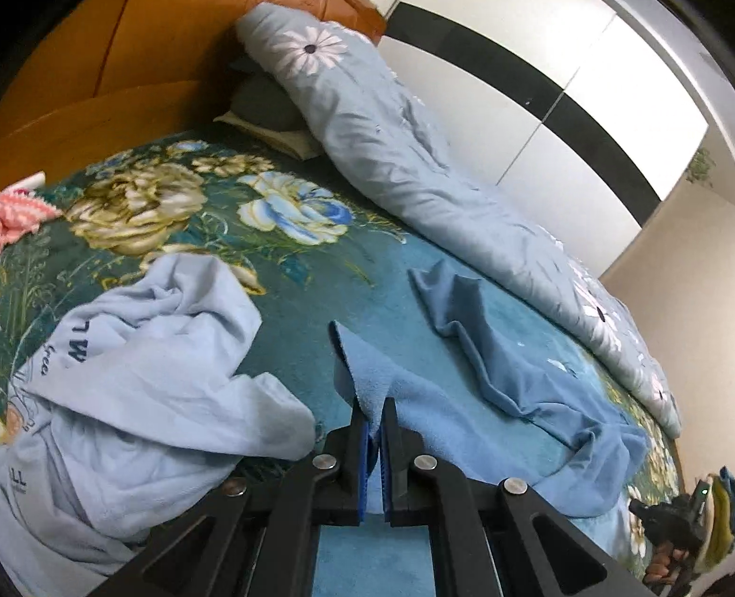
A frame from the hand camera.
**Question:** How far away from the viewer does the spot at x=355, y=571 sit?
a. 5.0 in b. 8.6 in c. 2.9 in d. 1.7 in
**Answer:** a. 5.0 in

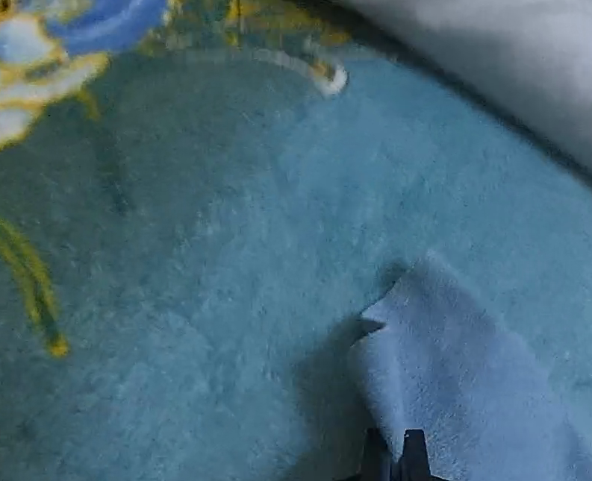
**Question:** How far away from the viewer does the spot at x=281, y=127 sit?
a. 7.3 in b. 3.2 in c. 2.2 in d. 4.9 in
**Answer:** a. 7.3 in

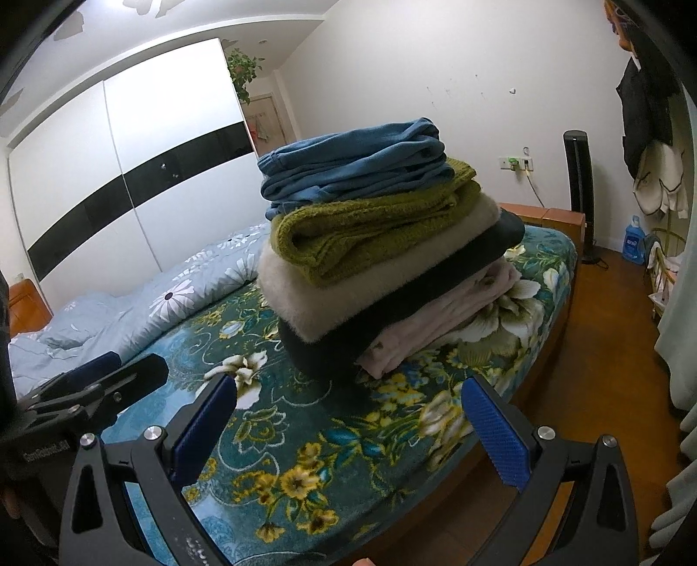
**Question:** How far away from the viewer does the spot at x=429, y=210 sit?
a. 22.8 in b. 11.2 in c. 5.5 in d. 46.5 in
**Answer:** b. 11.2 in

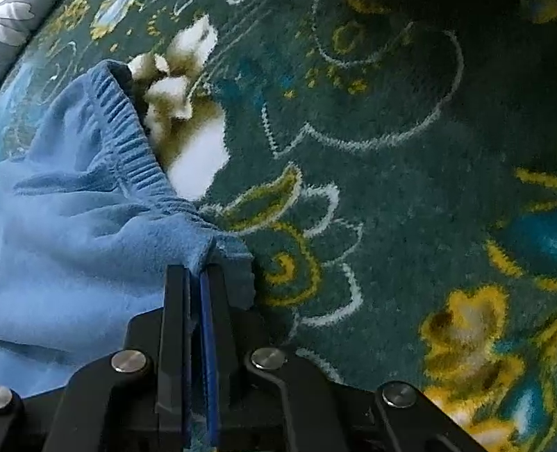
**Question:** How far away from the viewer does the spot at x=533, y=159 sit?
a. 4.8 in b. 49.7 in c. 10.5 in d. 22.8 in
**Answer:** a. 4.8 in

